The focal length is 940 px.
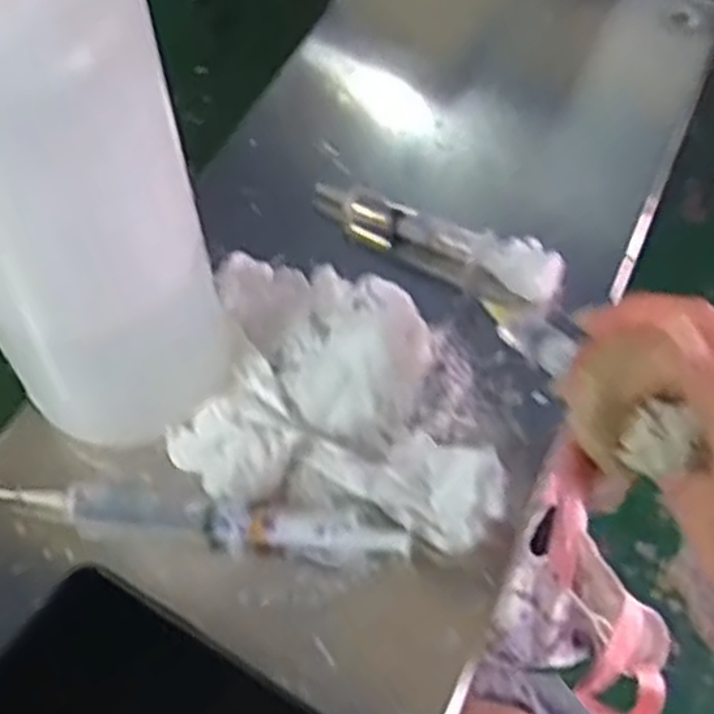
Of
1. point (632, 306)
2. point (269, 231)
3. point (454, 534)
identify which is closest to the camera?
point (632, 306)

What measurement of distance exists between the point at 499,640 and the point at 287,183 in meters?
0.650

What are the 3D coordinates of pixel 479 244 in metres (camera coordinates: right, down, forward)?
(0.063, -0.057, 0.479)

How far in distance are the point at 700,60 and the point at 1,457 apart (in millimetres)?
453

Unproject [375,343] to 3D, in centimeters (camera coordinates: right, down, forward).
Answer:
(0.8, -0.6, 41.0)

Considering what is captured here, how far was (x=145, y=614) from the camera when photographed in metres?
0.376

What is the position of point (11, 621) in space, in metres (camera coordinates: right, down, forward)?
(-0.143, 0.110, 0.397)

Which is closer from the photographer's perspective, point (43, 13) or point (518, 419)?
point (43, 13)

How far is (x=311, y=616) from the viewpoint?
394 mm

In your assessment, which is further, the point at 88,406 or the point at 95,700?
the point at 88,406

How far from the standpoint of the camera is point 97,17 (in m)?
0.293

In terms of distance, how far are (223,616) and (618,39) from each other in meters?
0.432

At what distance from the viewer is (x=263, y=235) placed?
50.3 centimetres

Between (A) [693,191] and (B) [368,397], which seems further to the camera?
(A) [693,191]

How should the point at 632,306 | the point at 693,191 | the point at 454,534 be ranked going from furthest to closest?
1. the point at 693,191
2. the point at 454,534
3. the point at 632,306

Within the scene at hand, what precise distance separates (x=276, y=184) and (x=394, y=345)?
0.486 feet

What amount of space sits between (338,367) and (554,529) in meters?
0.529

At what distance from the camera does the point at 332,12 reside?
595 millimetres

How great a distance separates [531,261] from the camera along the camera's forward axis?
46.6cm

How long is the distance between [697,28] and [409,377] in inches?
12.98

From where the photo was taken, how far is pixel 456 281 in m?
0.493

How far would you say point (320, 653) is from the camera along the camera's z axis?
0.387 metres

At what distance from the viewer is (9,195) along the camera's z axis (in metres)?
0.305
